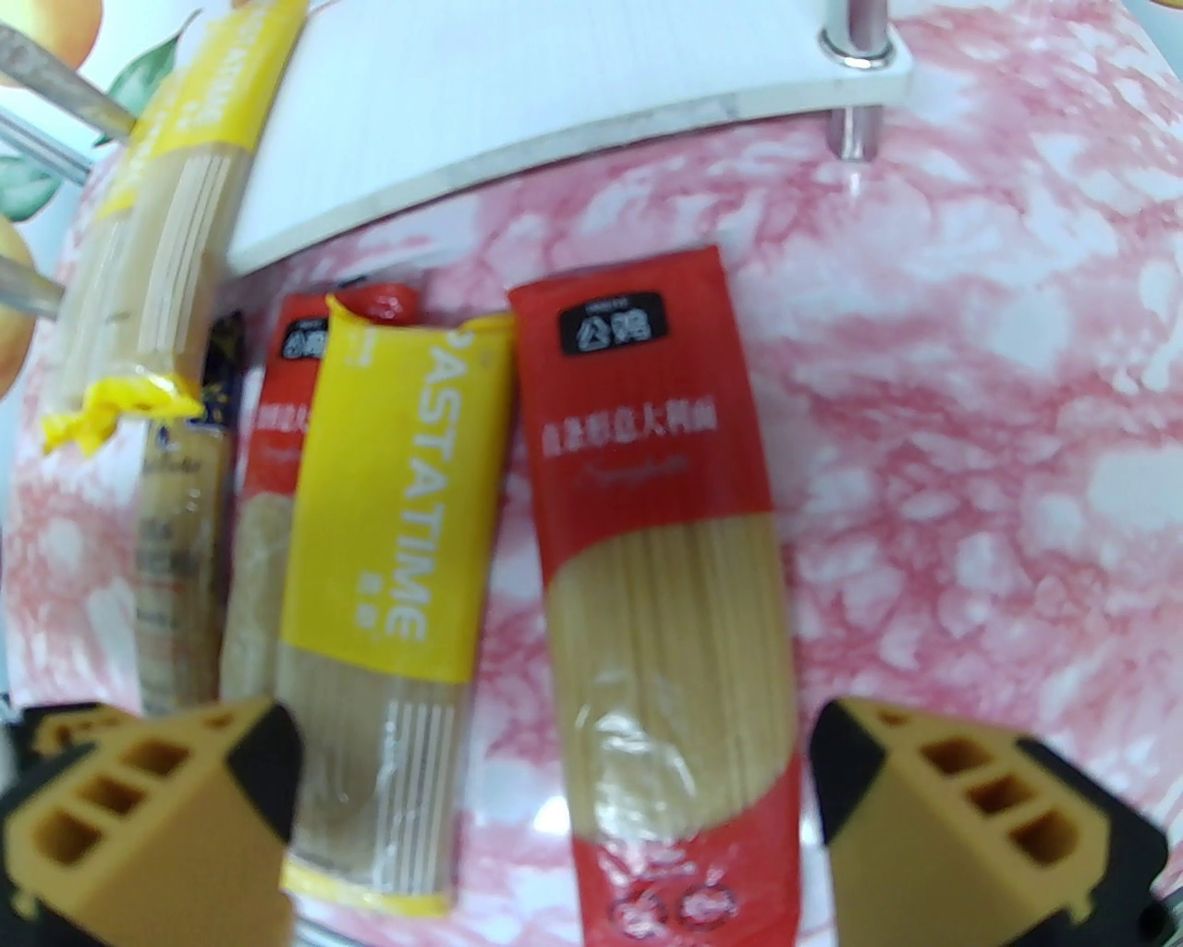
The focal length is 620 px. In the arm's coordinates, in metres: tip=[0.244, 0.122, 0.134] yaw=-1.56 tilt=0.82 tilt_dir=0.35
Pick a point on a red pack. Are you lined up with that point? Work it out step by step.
Red pack: pixel (667, 616)
Where the gripper would land if it went straight down: (677, 685)
Error right in the image ≈ -0.003 m
Error up in the image ≈ 0.023 m
Image right, in the arm's axes = (cos(yaw), sin(yaw)) = (cos(-1.56), sin(-1.56)) = (0.011, -1.000)
Image up, in the arm's axes = (-sin(yaw), cos(yaw)) = (1.000, 0.011)
Move = error right × image right + error up × image up = -0.003 × (0.011, -1.000) + 0.023 × (1.000, 0.011) = (0.023, 0.003) m
Target = tip + move = (0.244, 0.122) + (0.023, 0.003) = (0.267, 0.125) m
Length of the move = √(0.023² + 0.003²) = 0.023 m
Lined up (within 0.02 m)? 0.023 ≥ 0.02, so no
